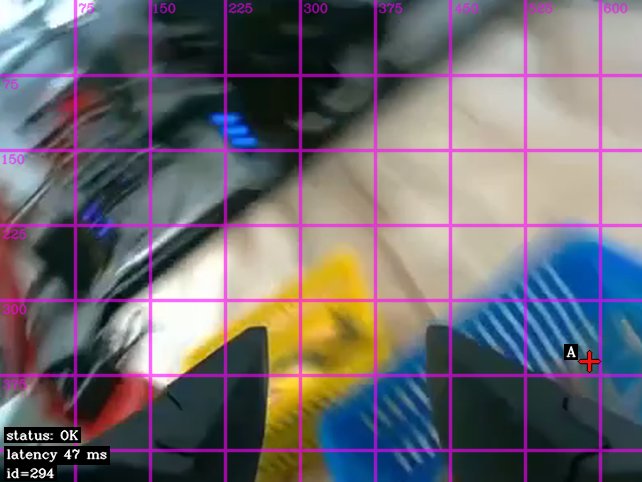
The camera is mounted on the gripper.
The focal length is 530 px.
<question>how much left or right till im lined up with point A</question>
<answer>Just about 5.0 in right.</answer>
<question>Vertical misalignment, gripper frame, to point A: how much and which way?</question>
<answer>Go 3.1 in down.</answer>
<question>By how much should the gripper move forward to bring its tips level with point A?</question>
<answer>Approx. 4.7 in.</answer>
